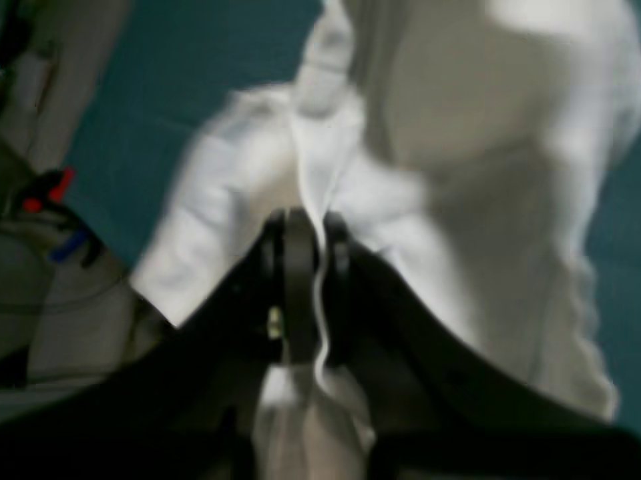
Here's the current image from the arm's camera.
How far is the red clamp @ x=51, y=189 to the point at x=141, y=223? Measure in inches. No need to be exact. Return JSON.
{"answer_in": 11}
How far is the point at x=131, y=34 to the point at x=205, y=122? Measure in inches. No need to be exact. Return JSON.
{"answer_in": 11}
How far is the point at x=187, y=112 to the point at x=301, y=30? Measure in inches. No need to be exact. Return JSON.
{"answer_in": 6}
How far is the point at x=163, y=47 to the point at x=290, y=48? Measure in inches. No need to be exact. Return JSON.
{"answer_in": 9}
